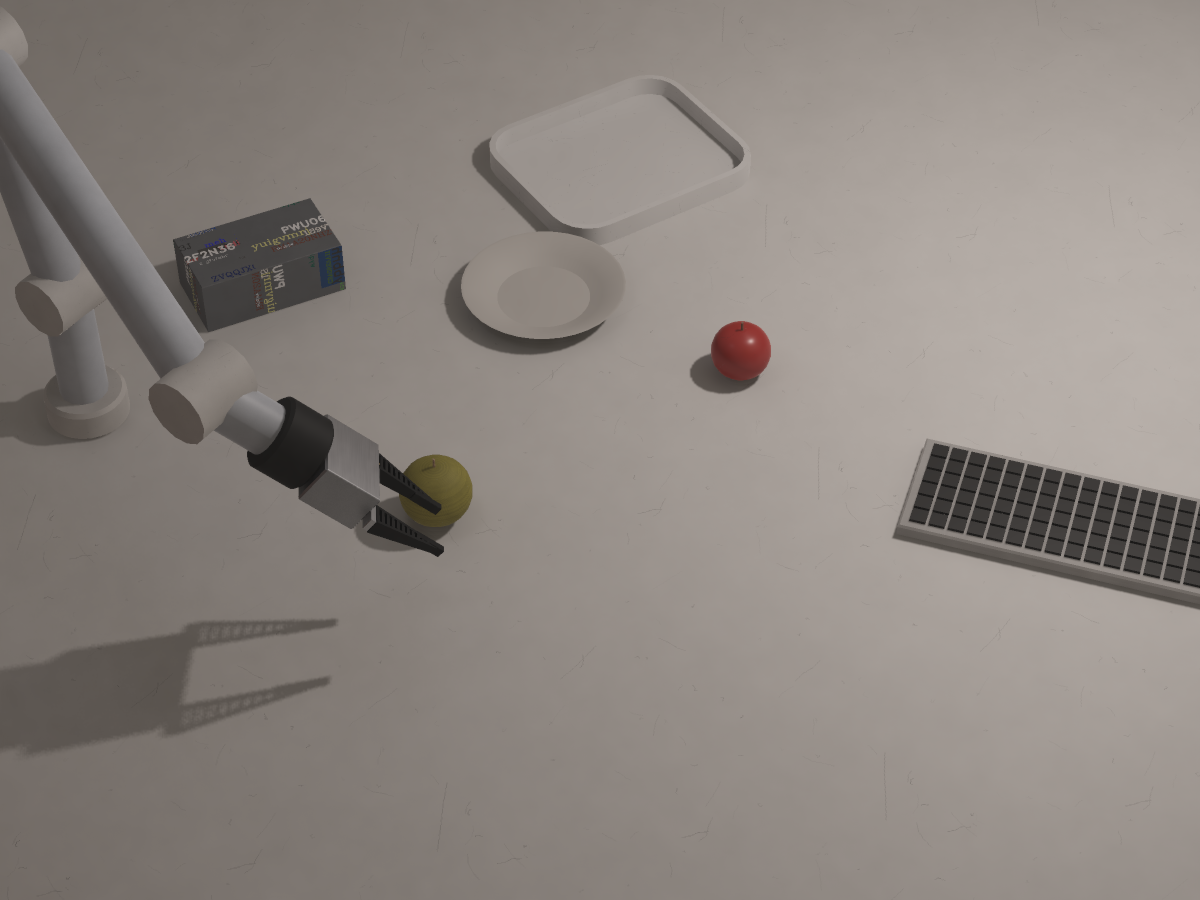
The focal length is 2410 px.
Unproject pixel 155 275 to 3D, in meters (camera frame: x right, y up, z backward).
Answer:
(-0.390, 0.153, -2.113)

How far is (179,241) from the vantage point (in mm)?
2576

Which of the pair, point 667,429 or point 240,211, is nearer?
point 667,429

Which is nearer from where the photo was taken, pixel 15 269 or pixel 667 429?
pixel 667 429

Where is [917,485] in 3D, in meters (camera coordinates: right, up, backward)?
(0.314, -0.035, -2.383)

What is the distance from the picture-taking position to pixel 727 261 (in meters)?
2.649

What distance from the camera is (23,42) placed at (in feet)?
7.228

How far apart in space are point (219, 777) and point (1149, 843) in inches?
32.24

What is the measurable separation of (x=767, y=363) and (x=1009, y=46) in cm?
68.3

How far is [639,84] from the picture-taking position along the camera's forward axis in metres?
2.852

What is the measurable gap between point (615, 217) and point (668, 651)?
0.611 metres

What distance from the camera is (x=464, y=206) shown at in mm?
2718

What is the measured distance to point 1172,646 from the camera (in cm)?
225.1

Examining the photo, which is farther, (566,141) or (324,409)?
(566,141)

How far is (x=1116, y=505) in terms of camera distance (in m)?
2.363

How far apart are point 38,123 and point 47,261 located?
0.645ft

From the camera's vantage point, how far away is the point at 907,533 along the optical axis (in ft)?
7.699
